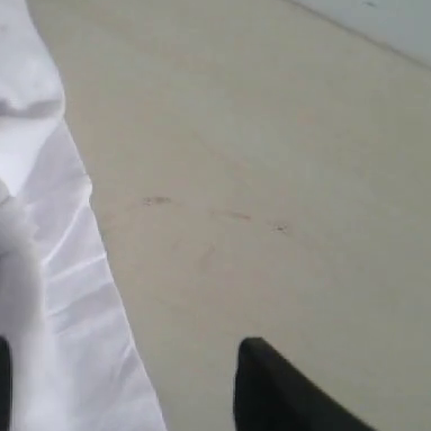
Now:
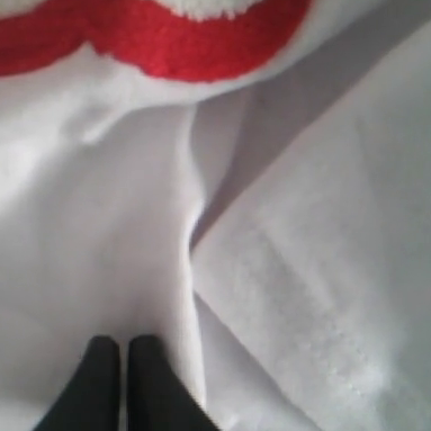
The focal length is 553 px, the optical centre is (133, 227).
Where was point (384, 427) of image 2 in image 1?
out of view
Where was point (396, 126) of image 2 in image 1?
out of view
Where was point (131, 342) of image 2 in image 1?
on the gripper
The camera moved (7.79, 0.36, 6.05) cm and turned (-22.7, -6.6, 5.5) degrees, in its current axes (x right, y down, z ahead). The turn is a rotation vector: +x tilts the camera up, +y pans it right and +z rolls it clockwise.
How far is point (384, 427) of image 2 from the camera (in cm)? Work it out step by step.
Same point in image 1: out of view, so can't triangulate
Estimated depth ≈ 12.5 cm
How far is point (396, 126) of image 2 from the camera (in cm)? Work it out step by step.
Same point in image 1: out of view, so can't triangulate
Estimated depth ≈ 12.6 cm
